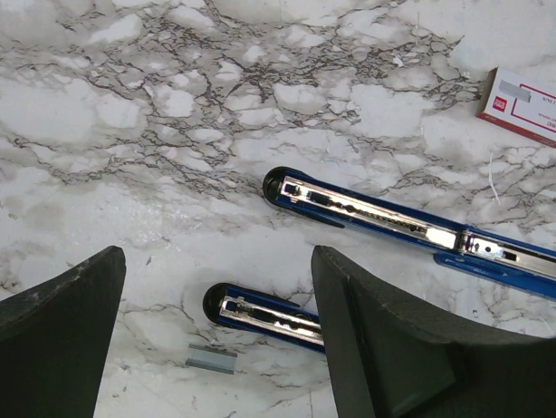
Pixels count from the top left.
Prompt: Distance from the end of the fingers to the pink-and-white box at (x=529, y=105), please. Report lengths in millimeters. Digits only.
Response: 284

